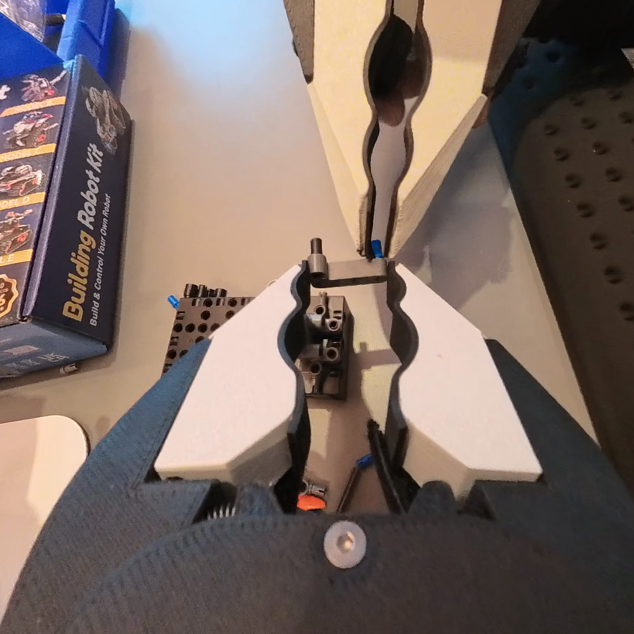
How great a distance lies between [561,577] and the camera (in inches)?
1.74

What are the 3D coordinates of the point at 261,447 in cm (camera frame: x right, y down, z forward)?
(-1.0, 2.5, 6.9)

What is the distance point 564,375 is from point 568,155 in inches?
5.42

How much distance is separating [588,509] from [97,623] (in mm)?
72

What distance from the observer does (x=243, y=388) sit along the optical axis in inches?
3.20

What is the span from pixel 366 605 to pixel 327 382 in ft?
0.470

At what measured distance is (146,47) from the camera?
0.367 metres

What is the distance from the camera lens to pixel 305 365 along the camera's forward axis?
192 mm

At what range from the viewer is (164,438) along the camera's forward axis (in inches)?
2.85

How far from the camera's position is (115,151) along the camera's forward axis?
296mm

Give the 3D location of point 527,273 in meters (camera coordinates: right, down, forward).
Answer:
(0.132, -0.027, 0.202)

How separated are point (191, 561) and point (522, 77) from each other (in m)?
0.317

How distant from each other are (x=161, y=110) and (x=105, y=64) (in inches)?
3.29

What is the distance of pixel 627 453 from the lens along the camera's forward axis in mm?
151

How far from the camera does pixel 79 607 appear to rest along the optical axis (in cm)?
4.8

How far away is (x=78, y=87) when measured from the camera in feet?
0.879

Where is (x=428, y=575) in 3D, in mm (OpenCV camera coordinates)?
(15, 34, 46)
